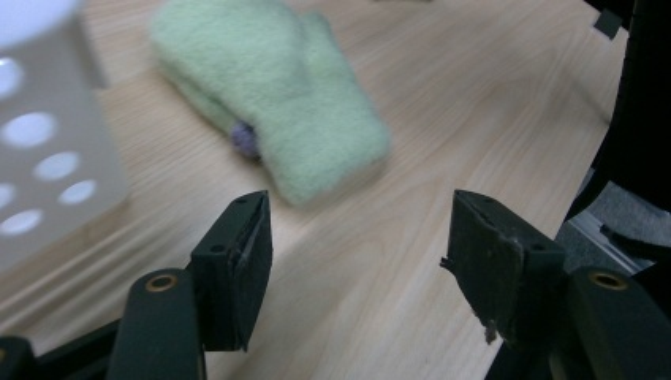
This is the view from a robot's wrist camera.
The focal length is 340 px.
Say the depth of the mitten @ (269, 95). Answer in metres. 0.134 m.
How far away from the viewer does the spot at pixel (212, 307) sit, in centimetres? 6.8 cm.
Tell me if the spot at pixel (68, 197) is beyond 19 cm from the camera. No.
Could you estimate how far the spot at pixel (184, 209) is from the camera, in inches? 5.1 in.
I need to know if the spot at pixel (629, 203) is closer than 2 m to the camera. Yes.
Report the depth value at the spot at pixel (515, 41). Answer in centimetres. 25.8 cm.
